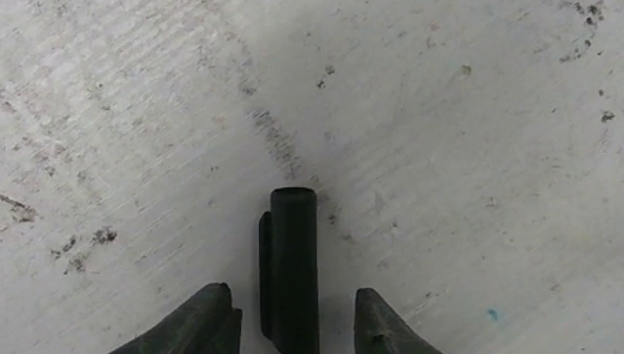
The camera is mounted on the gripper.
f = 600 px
Q1. What distance is point column 123, row 128 from the camera at?
A1. Approximately 5.5 inches

Q2. Along the viewing direction, how far away is point column 15, row 233?
A2. Approximately 5.6 inches

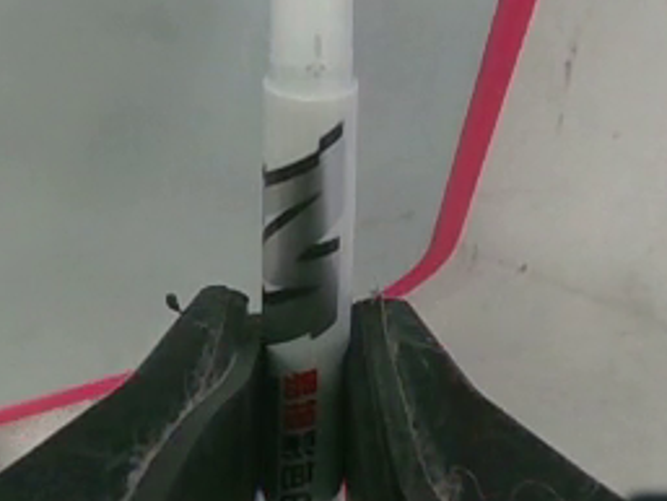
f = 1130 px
Q3. What distance is point column 564, row 86 from the camera at?
A3. Approximately 10.4 inches

Q4. Along the viewing direction, how far away is point column 22, row 489?
A4. Approximately 3.2 inches

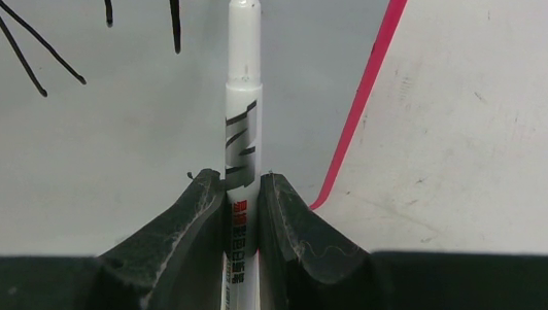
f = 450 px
Q5. What distance is point column 174, row 147 from the camera at?
A5. Approximately 10.8 inches

Q6. Along the viewing direction, how far away is point column 274, row 23?
A6. Approximately 11.6 inches

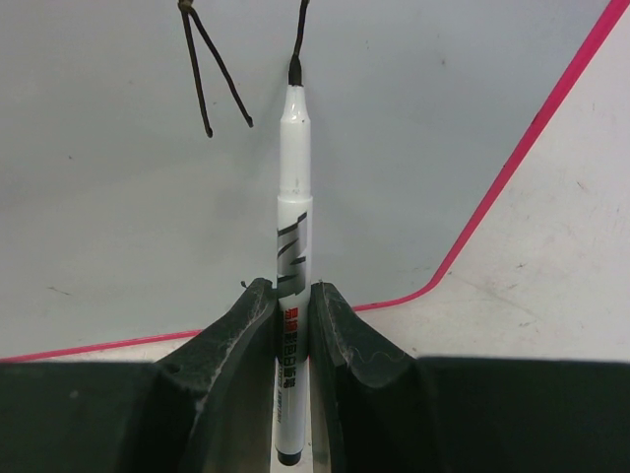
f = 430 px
Q7. What distance is point column 74, row 36 from the camera at?
A7. Approximately 3.5 inches

Q8. Along the viewing direction, how far away is point column 591, row 229?
A8. Approximately 11.8 inches

